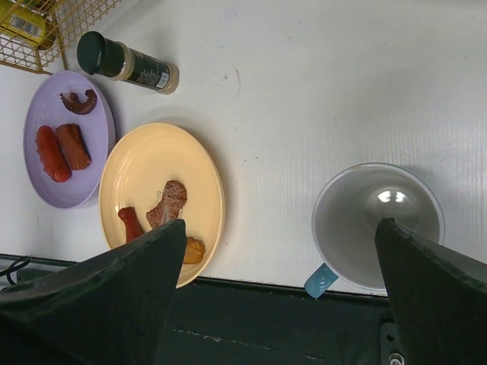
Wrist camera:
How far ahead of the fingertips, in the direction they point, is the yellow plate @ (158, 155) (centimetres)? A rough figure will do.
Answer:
21 centimetres
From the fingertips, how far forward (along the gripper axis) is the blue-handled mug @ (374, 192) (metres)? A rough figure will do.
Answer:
0.10 metres
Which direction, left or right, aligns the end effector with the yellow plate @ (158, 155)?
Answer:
Left
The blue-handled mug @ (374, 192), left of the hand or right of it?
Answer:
Right
